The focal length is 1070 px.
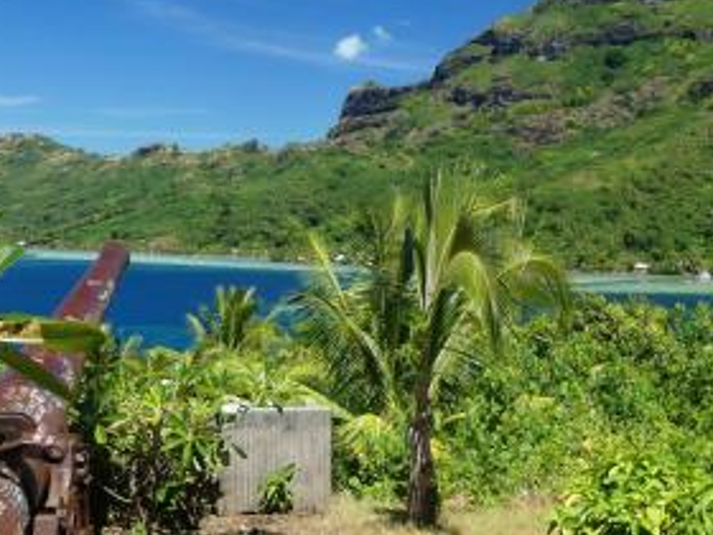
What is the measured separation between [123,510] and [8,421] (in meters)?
5.44

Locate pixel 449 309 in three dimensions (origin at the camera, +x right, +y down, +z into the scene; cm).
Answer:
(91, 41, 1034)

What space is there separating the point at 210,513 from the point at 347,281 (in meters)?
2.90

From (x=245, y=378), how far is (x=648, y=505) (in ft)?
17.9

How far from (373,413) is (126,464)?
3.15 m

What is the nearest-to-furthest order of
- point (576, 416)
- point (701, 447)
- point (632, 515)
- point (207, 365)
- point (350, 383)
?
point (632, 515) → point (701, 447) → point (207, 365) → point (350, 383) → point (576, 416)

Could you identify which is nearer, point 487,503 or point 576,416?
point 487,503

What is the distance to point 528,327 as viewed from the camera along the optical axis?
18621mm

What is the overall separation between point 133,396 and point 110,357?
389mm

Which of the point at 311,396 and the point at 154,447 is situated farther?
the point at 311,396

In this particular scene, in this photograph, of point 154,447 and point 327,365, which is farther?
point 327,365

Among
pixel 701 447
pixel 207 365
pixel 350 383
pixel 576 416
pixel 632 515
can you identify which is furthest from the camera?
pixel 576 416

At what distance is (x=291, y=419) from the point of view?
10450 mm

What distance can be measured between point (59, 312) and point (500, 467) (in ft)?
20.8

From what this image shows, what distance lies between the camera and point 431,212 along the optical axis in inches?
406

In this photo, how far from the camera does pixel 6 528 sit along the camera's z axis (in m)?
3.99

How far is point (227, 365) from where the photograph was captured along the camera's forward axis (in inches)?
410

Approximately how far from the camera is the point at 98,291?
7504 mm

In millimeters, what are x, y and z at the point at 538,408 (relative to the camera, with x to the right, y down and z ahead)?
(2432, 1885, 14015)

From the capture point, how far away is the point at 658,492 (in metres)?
5.89

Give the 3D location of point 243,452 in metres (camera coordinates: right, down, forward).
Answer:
(-1.04, 1.71, 9.91)

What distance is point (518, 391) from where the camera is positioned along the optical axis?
1487cm

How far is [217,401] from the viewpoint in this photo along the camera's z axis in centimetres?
950
